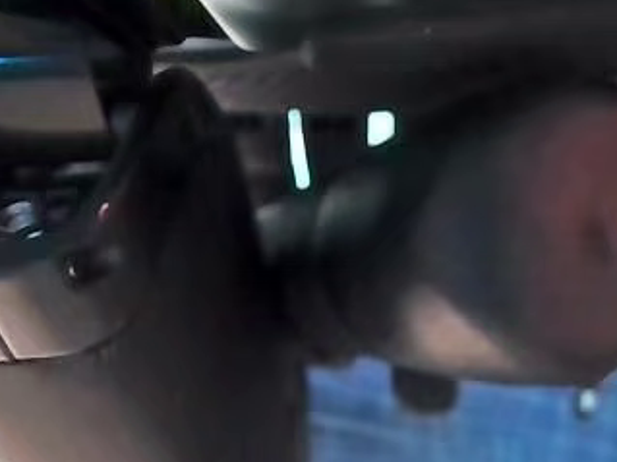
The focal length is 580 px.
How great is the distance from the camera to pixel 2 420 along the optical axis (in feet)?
0.21

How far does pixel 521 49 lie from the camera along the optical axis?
0.06 m

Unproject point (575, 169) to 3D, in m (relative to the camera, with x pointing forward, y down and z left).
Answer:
(0.062, -0.007, -0.028)

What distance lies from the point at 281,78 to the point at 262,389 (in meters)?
0.04

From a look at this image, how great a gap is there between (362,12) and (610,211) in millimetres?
33

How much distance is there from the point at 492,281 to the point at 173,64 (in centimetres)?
4.4

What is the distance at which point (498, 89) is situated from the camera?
6.5cm

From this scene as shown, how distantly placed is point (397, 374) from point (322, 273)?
0.182 feet

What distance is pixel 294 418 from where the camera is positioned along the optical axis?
8.7 centimetres

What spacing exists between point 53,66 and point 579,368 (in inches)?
2.42

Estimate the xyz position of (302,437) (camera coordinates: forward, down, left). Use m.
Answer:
(0.089, 0.033, 0.001)

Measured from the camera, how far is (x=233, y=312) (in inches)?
2.84

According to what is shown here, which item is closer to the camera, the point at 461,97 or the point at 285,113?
the point at 461,97

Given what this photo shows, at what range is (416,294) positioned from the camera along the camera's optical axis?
6.6cm

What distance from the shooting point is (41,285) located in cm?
5.4

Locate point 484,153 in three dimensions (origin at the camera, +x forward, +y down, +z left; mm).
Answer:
(62, -8, -19)

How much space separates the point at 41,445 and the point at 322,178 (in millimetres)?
54

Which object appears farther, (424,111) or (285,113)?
(285,113)

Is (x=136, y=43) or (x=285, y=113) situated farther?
(x=285, y=113)

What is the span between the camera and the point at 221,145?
0.07 meters

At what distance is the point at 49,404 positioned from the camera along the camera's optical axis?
6.2cm
